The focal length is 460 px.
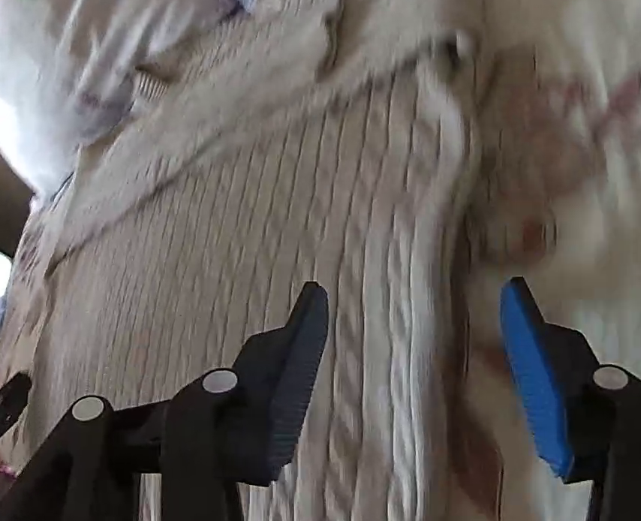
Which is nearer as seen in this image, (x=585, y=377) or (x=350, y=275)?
(x=585, y=377)

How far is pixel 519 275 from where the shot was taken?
0.131 metres

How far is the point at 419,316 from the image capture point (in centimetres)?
13.7

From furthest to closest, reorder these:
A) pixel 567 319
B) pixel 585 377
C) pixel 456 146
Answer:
pixel 456 146 > pixel 567 319 > pixel 585 377

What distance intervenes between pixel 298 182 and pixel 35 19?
41.1cm

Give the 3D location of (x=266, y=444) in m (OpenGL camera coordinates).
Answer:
(-0.010, -0.032, -0.075)

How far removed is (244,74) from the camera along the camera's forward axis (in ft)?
1.033

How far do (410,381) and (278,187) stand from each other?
0.410 feet

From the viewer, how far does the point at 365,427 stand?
0.140m

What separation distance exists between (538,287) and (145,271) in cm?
24.8

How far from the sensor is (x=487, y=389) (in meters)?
0.126

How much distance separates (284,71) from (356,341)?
18.1 centimetres

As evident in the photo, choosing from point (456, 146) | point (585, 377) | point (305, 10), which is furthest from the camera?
point (305, 10)

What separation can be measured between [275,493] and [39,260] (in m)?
0.613

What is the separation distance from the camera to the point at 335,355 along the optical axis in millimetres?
160

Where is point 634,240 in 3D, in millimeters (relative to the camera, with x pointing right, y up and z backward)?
(86, 2, -106)

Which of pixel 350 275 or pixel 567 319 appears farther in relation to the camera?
pixel 350 275

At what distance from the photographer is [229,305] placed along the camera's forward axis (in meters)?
0.214

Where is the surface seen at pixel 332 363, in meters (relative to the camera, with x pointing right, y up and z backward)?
(0.003, -0.036, -0.160)

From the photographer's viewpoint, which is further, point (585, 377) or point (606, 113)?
point (606, 113)

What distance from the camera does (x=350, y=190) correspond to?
188 millimetres

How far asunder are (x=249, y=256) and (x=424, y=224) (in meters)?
0.099

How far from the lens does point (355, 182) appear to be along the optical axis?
7.38 inches
